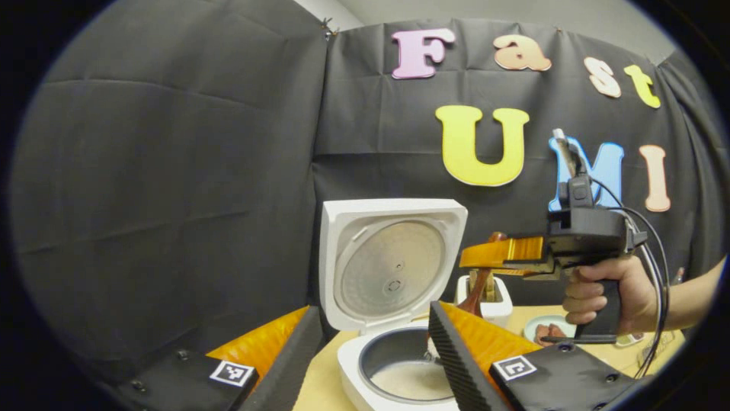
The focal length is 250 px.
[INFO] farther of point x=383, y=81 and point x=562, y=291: Point x=383, y=81
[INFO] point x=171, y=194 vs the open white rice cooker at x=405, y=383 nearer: The open white rice cooker at x=405, y=383
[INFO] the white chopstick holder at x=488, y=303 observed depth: 46 cm
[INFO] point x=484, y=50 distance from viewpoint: 75 cm
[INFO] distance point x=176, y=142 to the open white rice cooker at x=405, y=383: 83 cm
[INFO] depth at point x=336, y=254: 30 cm
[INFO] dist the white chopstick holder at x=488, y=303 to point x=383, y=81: 98 cm
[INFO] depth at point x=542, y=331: 47 cm
